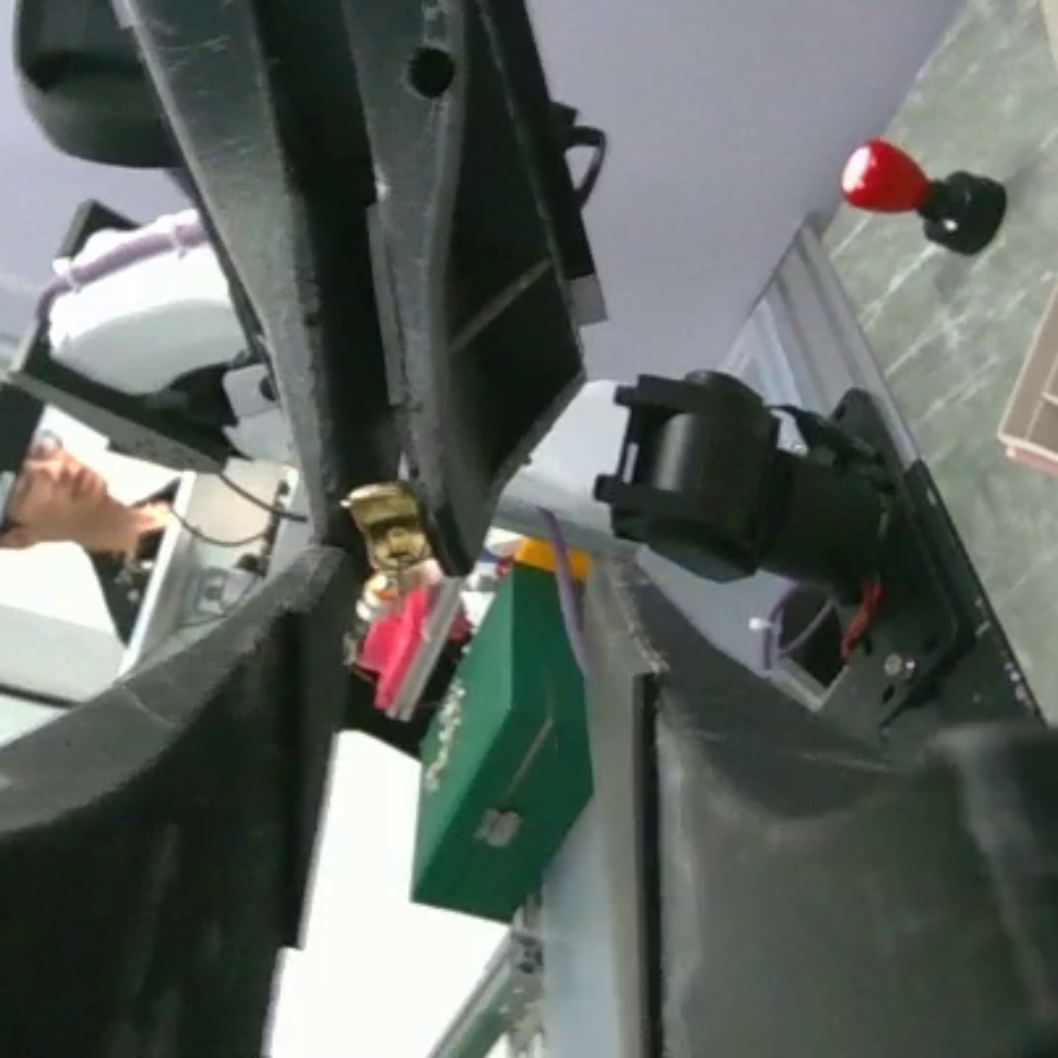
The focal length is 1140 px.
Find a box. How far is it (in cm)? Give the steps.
Location: (504, 750)
Endpoints: (492, 917), (528, 568)
Size in pixels = sqrt((528 - 492)^2 + (917 - 568)^2) = 351 px
Physical size: about 27.4 cm
Depth = focal length * physical size / size in pixels = 1140 * 27.4 / 351 = 89.0 cm
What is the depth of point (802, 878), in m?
0.07
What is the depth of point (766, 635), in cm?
65.7
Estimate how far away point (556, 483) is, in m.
0.54
